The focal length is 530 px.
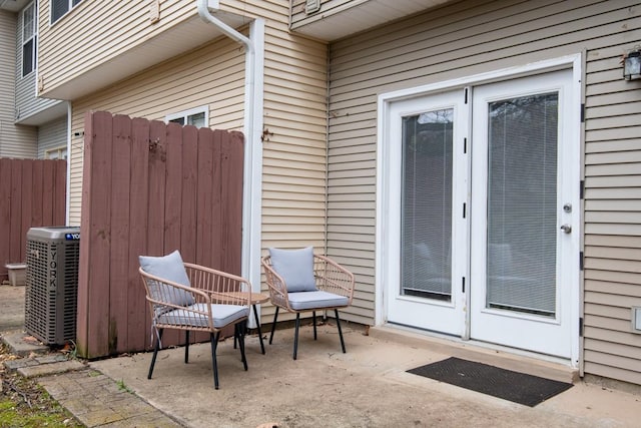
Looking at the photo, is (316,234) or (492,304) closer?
(492,304)

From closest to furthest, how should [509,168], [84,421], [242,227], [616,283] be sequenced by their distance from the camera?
[84,421] < [616,283] < [509,168] < [242,227]

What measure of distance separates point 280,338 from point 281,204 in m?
1.32

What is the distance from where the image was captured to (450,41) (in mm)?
4629

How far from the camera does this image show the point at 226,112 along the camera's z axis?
5594mm

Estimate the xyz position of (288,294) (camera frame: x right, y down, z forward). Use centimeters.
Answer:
(-27, 68, 448)

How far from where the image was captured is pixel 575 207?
12.3 feet

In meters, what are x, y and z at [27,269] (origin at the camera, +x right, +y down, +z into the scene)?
(-2.57, 0.48, 4.64)

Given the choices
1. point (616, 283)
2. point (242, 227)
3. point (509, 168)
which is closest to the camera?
point (616, 283)

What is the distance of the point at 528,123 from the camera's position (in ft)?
13.5

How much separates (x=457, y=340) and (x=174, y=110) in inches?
173

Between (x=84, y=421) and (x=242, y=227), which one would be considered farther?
(x=242, y=227)

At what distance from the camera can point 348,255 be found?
5.49 m

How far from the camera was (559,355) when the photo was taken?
12.7ft

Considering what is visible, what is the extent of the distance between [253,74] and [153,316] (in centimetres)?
253

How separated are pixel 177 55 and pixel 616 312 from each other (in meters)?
5.42

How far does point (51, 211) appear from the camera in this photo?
343 inches

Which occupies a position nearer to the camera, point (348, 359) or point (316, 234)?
point (348, 359)

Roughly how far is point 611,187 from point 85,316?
12.8 ft

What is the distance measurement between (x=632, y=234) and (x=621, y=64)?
44.8 inches

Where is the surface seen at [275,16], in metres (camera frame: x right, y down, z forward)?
(-0.44, -1.97, 5.27)

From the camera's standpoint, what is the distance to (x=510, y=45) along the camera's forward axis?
4.21 m

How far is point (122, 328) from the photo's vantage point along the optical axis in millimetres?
4203
